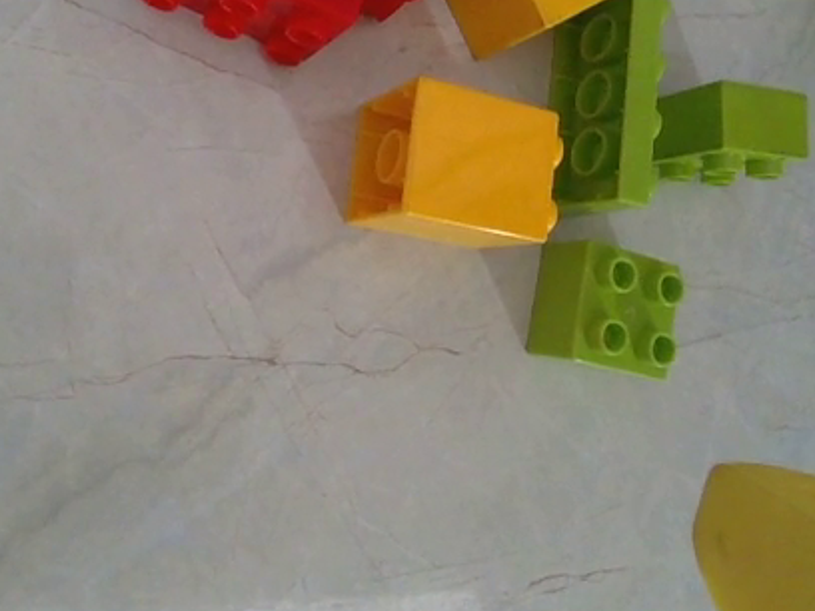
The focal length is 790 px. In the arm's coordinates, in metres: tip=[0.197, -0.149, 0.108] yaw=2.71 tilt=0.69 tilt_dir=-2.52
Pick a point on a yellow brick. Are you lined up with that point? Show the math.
Yellow brick: at (456, 160)
Spot straight below the gripper: (147, 417)
Offset right in the picture ≈ 0.060 m
Offset up in the picture ≈ 0.058 m
Picture right, in the arm's axes = (cos(yaw), sin(yaw)) = (cos(2.71), sin(2.71)) = (-0.908, 0.418)
Picture up, in the arm's axes = (-sin(yaw), cos(yaw)) = (-0.418, -0.908)
Move = offset right × picture right + offset up × picture up = 0.060 × (-0.908, 0.418) + 0.058 × (-0.418, -0.908) = (-0.079, -0.028) m
Target = tip + move = (0.197, -0.149) + (-0.079, -0.028) = (0.118, -0.177) m
Distance to move = √((-0.079)² + (-0.028)²) = 0.084 m
Lined up (within 0.02 m)? 0.084 ≥ 0.02, so no
